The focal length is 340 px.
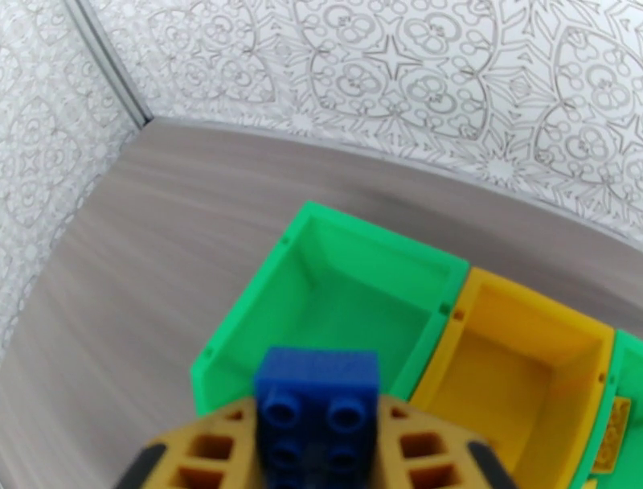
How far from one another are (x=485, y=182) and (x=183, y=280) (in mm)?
340

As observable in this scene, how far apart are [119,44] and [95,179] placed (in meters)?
0.254

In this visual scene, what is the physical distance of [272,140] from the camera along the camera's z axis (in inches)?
15.87

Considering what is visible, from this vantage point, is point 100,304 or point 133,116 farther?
point 133,116

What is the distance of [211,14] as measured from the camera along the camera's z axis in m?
0.299

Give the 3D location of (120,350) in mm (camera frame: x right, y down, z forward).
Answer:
(-207, 107, 293)

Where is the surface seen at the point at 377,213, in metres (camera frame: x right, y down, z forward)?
(0.056, -0.033, 0.317)

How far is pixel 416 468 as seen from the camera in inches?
2.19

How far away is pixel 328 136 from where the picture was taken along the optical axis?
0.406m

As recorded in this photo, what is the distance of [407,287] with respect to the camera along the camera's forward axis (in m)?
0.243

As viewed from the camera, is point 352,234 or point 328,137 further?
point 328,137

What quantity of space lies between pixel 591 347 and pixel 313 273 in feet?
0.730

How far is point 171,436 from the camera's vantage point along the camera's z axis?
0.064 meters

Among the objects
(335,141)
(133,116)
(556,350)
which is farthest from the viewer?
(133,116)

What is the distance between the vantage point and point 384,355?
0.245 m

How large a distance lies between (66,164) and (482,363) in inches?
25.76

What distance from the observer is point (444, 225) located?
0.297 meters

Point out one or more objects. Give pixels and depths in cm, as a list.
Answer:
- blue lego [317, 386]: 7.0 cm
